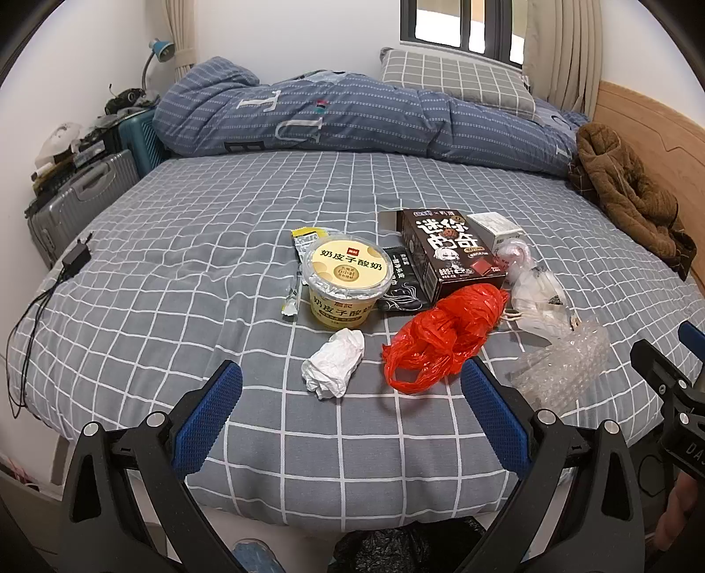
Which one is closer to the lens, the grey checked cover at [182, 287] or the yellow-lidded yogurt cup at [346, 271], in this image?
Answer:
the yellow-lidded yogurt cup
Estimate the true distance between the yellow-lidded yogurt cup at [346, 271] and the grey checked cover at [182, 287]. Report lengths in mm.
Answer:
222 millimetres
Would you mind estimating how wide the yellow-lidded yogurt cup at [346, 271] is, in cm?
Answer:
8.3 centimetres
